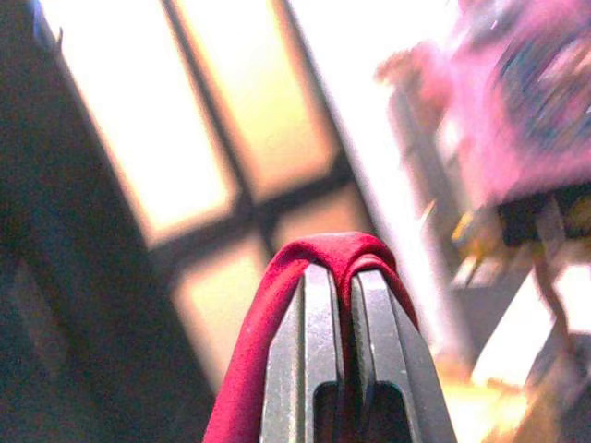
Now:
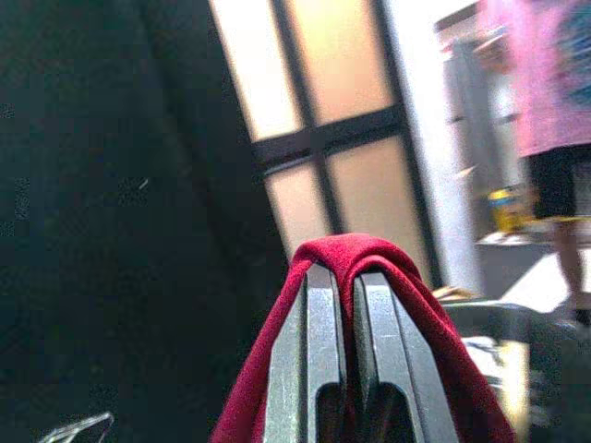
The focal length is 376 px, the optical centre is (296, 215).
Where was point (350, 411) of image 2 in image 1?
on the gripper
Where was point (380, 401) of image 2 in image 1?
on the gripper
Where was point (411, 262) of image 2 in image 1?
on the gripper
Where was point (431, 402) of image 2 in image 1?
on the gripper
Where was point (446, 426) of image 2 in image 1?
on the gripper
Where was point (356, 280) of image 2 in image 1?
on the gripper
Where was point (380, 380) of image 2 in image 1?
on the gripper
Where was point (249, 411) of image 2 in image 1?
on the gripper
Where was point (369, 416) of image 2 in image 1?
on the gripper
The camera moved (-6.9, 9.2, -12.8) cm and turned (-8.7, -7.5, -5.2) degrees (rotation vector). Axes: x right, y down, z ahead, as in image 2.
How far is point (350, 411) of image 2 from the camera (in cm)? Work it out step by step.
In image 1: it moves with the camera, so can't triangulate
Estimated depth ≈ 7.6 cm
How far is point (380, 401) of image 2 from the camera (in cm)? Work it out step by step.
In image 1: it moves with the camera, so can't triangulate
Estimated depth ≈ 6.7 cm
